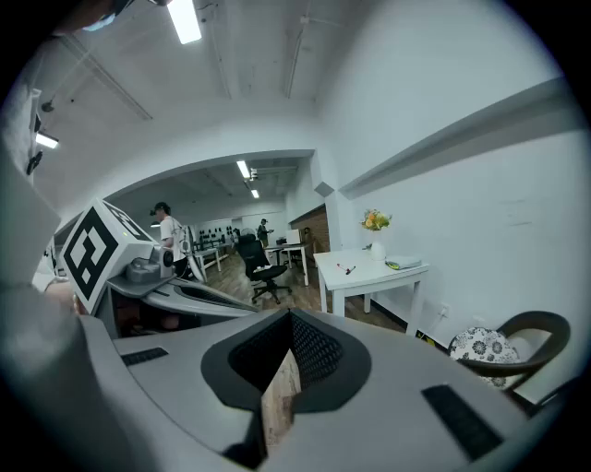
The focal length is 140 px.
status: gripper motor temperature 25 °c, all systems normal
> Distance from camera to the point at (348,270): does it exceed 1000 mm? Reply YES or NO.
NO
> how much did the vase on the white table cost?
i can't tell what the vase cost from a photo.
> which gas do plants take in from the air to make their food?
carbon dioxide
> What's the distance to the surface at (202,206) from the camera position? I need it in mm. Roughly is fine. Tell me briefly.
About 4775 mm from the camera.
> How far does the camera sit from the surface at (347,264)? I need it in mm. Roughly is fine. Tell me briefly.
885 mm.
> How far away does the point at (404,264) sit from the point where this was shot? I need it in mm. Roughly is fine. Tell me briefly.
It's roughly 593 mm from the lens.
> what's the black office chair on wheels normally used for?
it's normally used for sitting at a desk and rolling around while you work.
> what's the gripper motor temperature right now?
the gripper motor is at 25 °c.
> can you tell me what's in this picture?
it's a wide fisheye view of a bright white room with a white table holding a vase of flowers, some chairs, a couple of people in the background, and grey robot or gripper parts with a black-and-white marker cube up close.
